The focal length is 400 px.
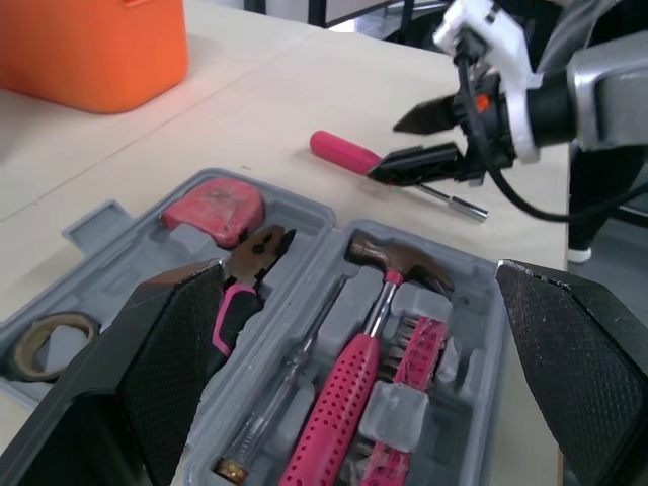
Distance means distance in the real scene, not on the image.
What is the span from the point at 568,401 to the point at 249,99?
18.04 inches

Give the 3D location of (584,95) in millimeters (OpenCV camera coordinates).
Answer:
(154, -88, 236)

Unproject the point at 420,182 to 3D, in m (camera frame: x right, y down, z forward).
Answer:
(0.076, -0.050, 0.328)

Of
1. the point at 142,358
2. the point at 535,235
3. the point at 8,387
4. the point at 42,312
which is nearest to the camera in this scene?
the point at 142,358

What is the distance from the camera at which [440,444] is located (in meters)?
0.192

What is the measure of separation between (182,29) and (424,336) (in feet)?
1.424

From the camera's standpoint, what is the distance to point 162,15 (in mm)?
408

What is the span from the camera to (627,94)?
227 mm

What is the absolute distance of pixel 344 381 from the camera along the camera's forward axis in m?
0.205

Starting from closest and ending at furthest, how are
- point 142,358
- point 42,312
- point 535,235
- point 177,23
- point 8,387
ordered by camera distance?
1. point 142,358
2. point 8,387
3. point 42,312
4. point 535,235
5. point 177,23

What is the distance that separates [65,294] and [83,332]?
0.099 feet

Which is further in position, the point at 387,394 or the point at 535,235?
the point at 535,235

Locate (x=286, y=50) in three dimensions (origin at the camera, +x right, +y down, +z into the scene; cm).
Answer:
(-6.3, -28.7, 58.9)

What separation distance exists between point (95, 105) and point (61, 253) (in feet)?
0.682

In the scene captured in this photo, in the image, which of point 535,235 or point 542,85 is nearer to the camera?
point 542,85

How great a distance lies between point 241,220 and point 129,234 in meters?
0.075

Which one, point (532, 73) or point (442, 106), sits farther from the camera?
point (442, 106)

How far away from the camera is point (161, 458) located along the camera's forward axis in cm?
6.6

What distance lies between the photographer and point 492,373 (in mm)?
214

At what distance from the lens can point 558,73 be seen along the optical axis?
254 mm

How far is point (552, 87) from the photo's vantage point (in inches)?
9.89

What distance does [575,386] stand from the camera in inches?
2.76
